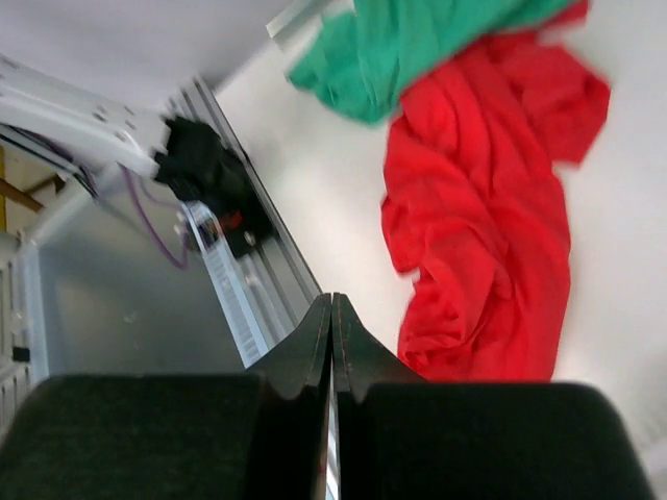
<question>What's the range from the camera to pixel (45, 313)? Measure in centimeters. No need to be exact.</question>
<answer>72 centimeters</answer>
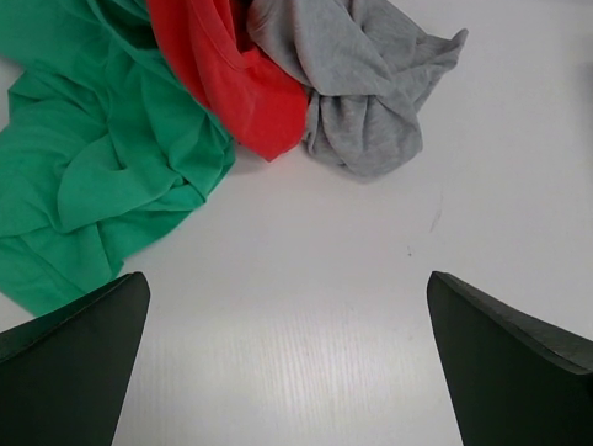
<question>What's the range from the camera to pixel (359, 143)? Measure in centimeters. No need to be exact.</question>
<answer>42 centimeters</answer>
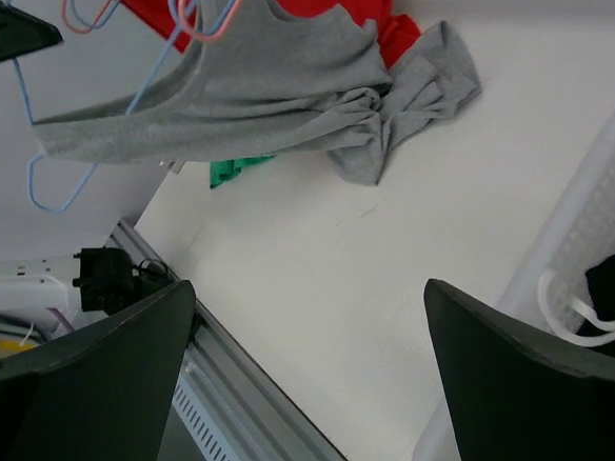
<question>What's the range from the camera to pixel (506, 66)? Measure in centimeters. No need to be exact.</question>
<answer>47 centimeters</answer>
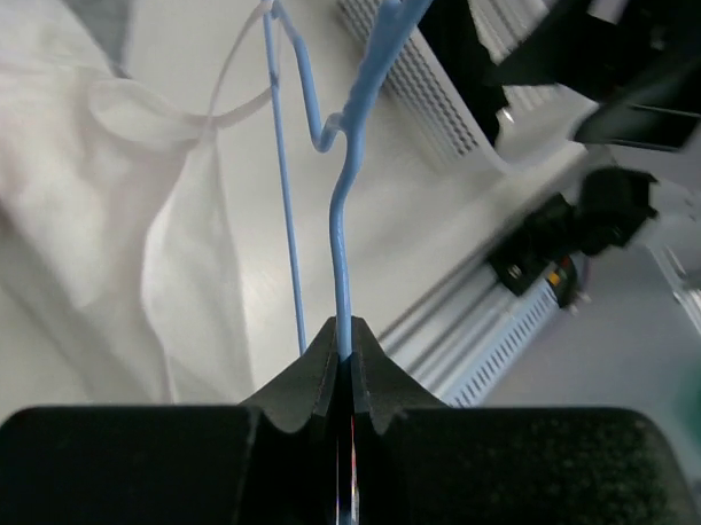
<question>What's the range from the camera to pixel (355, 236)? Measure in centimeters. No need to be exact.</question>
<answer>47 centimeters</answer>
